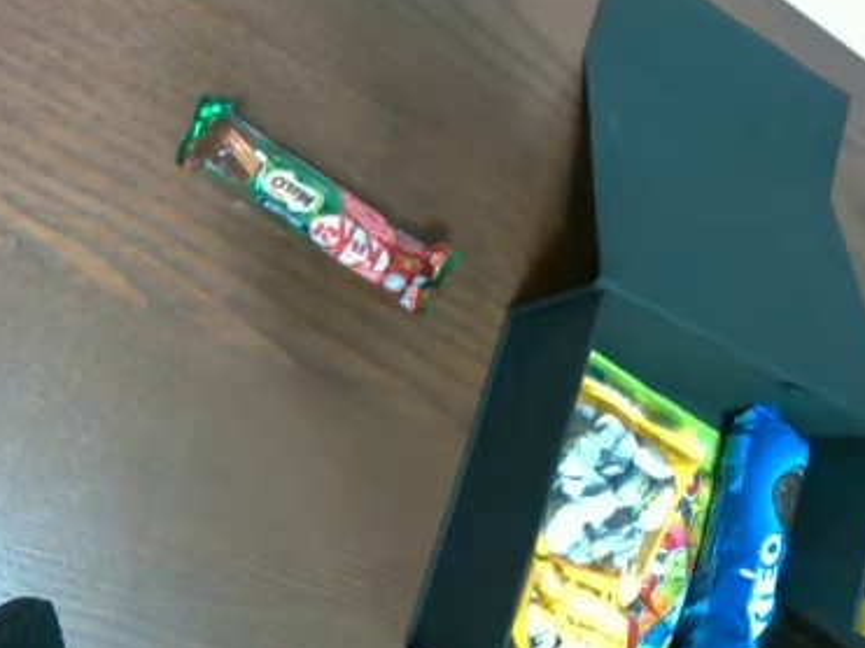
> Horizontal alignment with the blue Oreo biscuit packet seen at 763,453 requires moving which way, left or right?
right
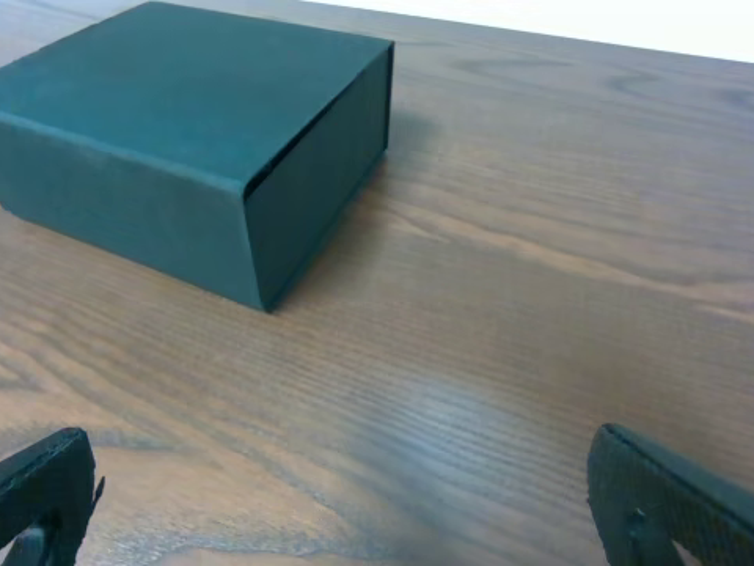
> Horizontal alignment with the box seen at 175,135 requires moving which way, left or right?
left
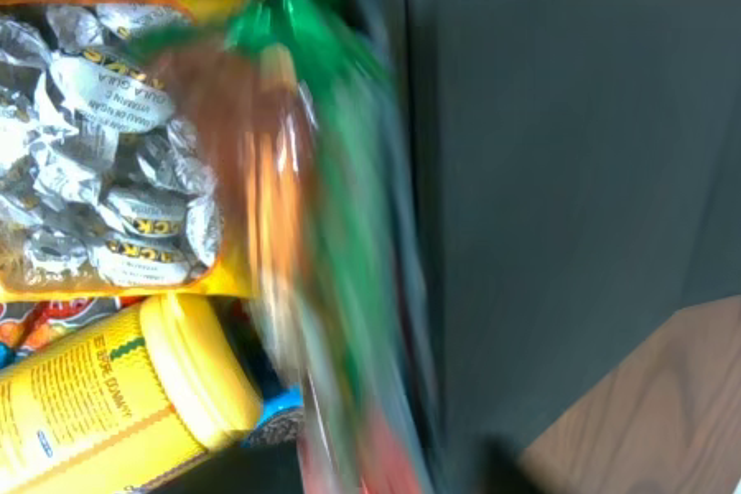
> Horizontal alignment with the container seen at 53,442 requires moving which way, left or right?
left
